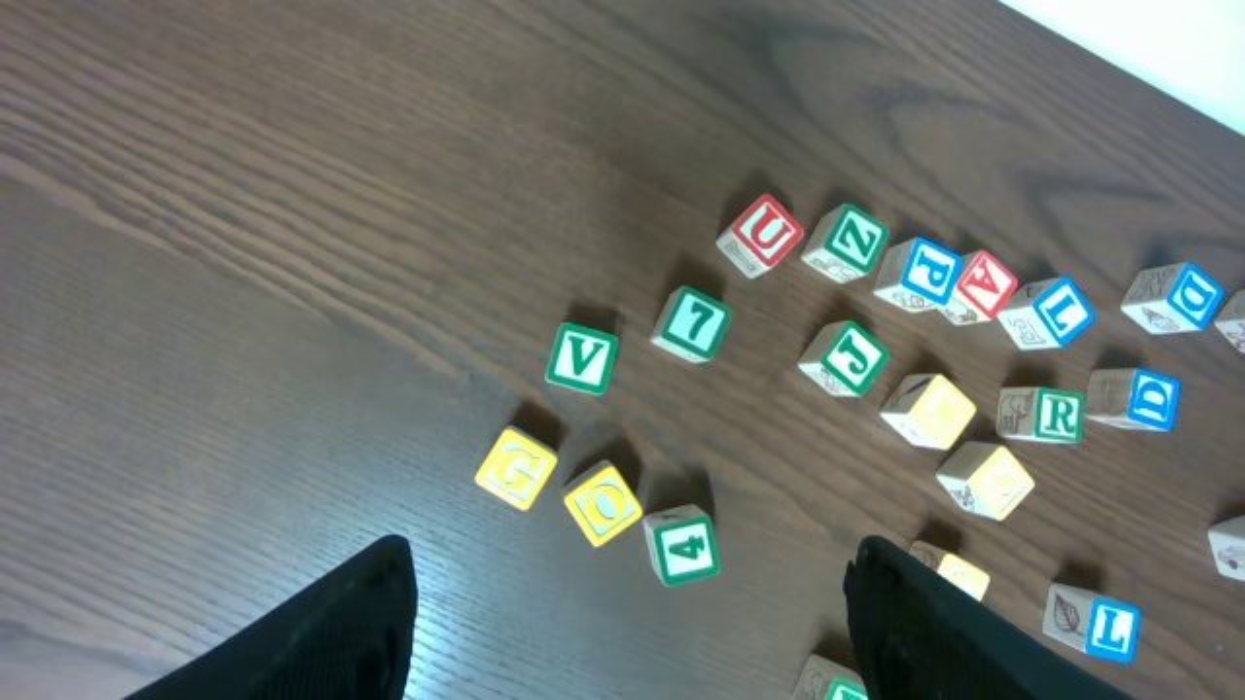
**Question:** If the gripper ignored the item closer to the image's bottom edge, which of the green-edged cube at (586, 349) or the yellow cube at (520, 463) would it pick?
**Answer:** the green-edged cube

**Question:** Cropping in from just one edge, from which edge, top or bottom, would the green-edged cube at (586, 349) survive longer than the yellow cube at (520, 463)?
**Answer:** bottom

